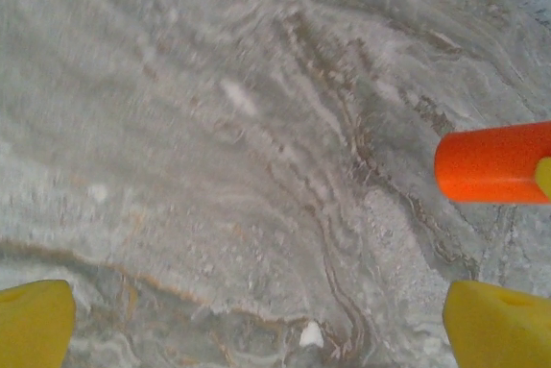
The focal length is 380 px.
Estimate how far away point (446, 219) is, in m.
0.361
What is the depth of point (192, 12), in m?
0.261
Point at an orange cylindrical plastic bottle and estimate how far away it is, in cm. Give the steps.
Location: (493, 162)
Edge pixels: (494, 128), (494, 203)
Span in the image = 203 - 128 = 75 px
Physical span ≈ 5.2 cm
Distance = focal length × physical span / span in the image = 380 × 5.2 / 75 = 26.3 cm
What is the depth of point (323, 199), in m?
0.293
